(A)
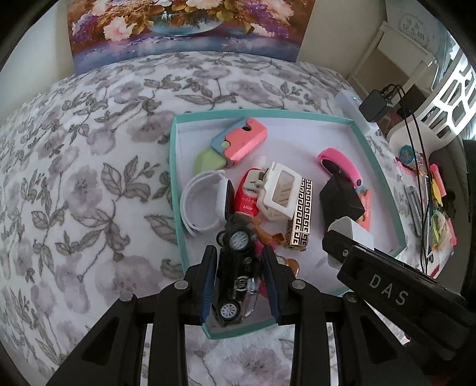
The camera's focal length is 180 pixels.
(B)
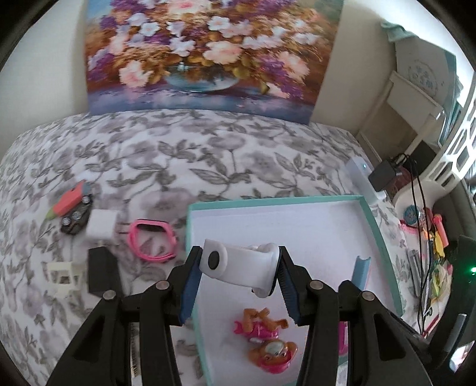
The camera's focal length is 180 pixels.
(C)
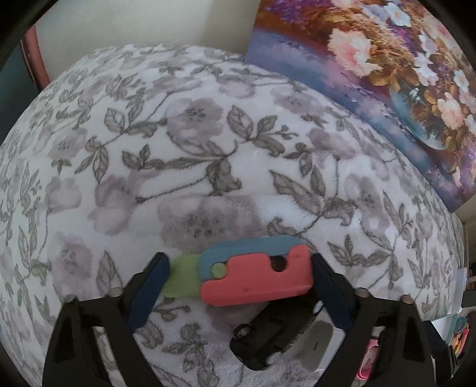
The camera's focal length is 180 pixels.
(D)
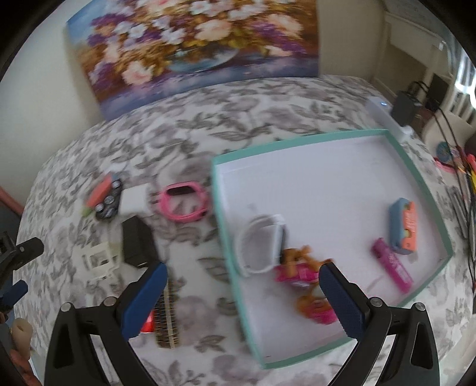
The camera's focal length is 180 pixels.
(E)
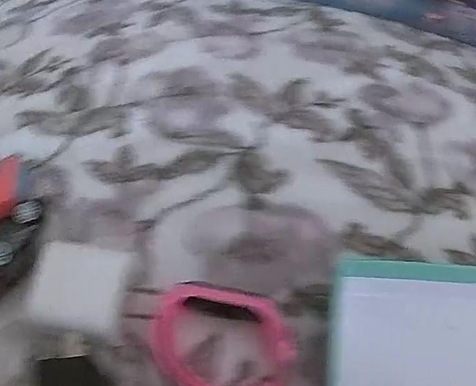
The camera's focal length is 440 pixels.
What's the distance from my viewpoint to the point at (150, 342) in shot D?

14.7 cm

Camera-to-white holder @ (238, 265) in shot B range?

9.2 cm

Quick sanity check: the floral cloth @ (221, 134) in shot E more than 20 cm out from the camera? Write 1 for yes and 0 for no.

1

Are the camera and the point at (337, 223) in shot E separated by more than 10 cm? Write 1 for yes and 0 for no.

1

